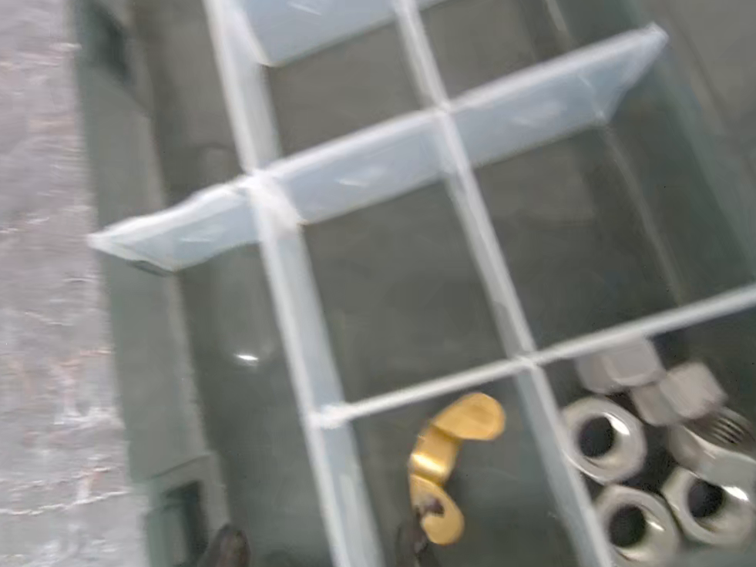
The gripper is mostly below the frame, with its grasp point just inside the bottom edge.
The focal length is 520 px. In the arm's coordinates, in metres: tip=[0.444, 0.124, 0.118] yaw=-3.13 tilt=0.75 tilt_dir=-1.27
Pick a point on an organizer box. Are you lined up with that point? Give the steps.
Organizer box: pixel (117, 135)
Where the gripper would land, going straight down: (380, 476)
Gap right in the picture ≈ -0.102 m
Gap up in the picture ≈ 0.126 m
Picture right, in the arm's axes = (cos(yaw), sin(yaw)) = (cos(-3.13), sin(-3.13)) = (-1.000, -0.012)
Picture up, in the arm's axes = (-sin(yaw), cos(yaw)) = (0.012, -1.000)
Move = gap right × picture right + gap up × picture up = -0.102 × (-1.000, -0.012) + 0.126 × (0.012, -1.000) = (0.104, -0.125) m
Target = tip + move = (0.444, 0.124) + (0.104, -0.125) = (0.548, -0.001) m
Length of the move = √(0.104² + (-0.125)²) = 0.163 m
Lined up (within 0.02 m)? 0.163 ≥ 0.02, so no
